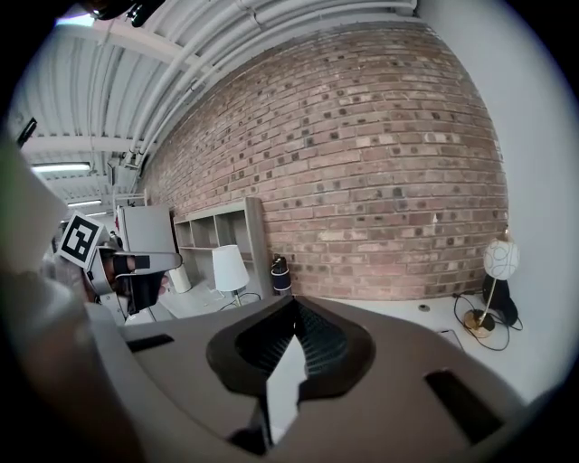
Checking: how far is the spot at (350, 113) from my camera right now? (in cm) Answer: about 48.6 cm
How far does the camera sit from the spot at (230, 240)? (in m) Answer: about 0.836 m
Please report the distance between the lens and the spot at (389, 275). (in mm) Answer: about 542 mm
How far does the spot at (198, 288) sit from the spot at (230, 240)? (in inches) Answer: about 21.0 in
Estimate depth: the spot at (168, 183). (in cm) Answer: about 128.6 cm
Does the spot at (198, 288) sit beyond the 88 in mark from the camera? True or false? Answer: false
